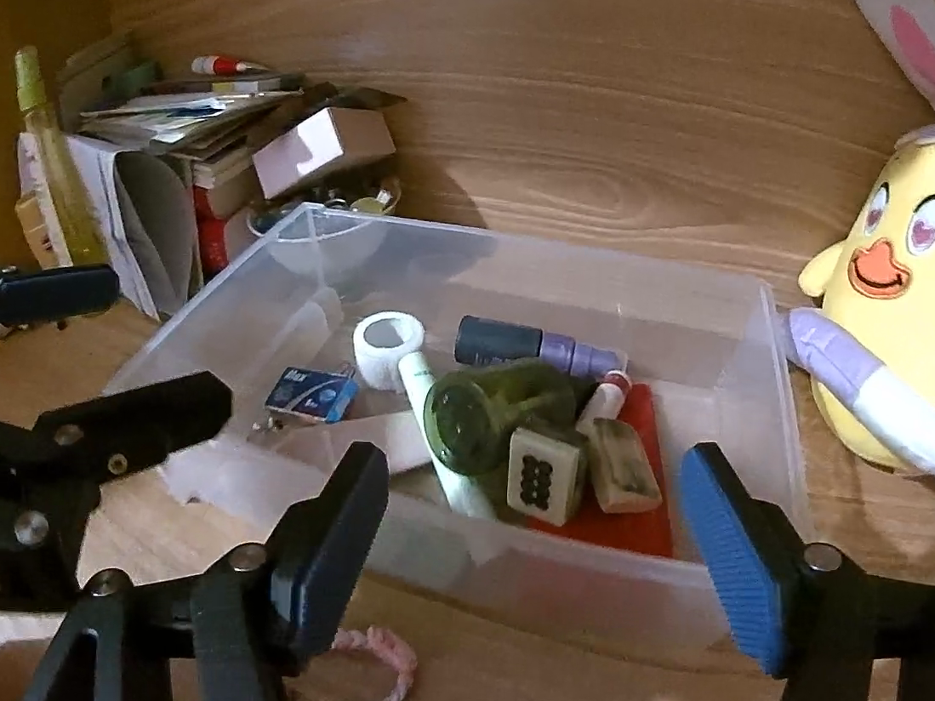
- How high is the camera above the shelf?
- 20.4 cm.
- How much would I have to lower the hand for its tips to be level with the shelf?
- 9.5 cm.
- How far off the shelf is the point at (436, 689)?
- 0.0 cm.
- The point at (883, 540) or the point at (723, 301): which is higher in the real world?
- The point at (723, 301).
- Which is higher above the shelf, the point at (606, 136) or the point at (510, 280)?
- The point at (606, 136).
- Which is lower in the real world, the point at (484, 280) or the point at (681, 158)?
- The point at (484, 280).
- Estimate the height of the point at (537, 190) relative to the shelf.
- 5.6 cm.
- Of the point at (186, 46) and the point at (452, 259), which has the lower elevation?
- The point at (452, 259).
